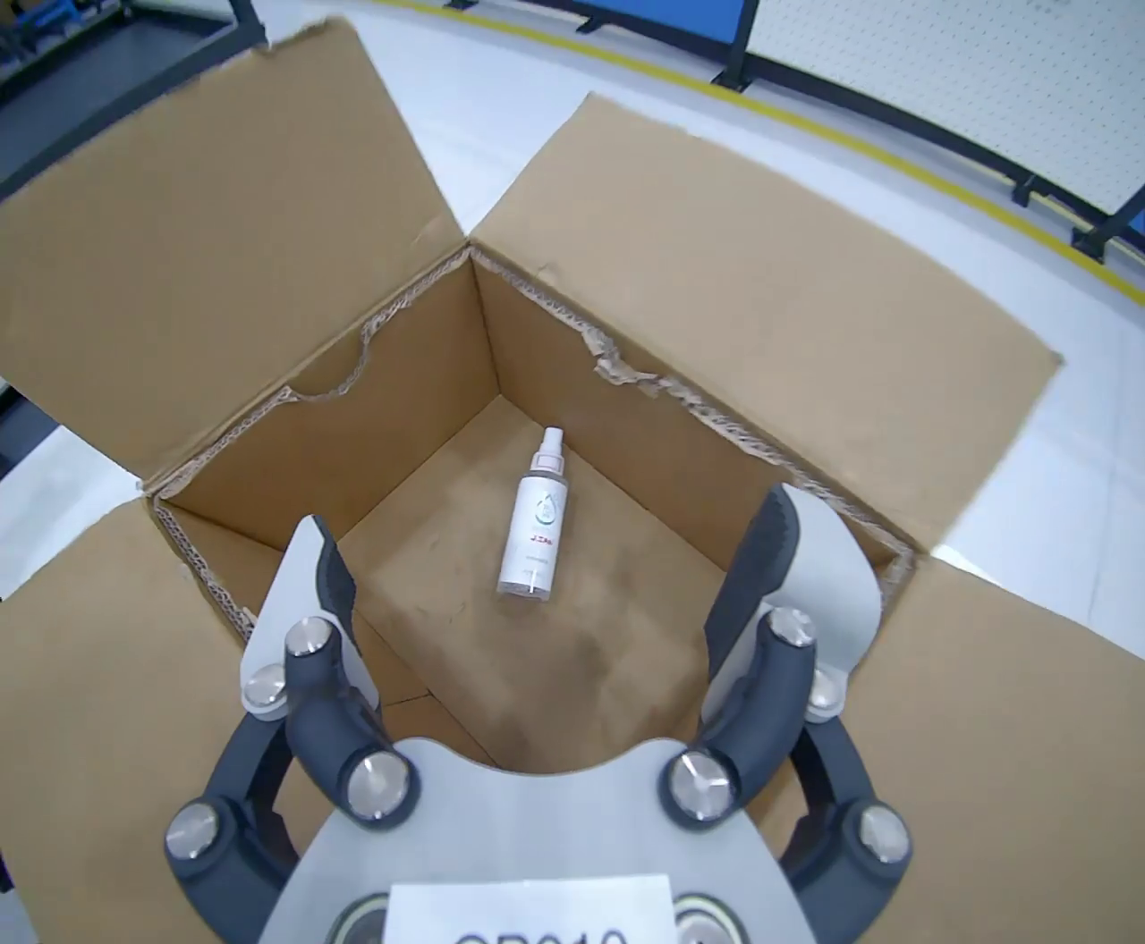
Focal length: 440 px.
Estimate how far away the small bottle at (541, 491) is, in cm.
33.2
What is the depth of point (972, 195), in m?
1.42
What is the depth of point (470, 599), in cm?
32.6
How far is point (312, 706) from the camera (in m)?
0.07
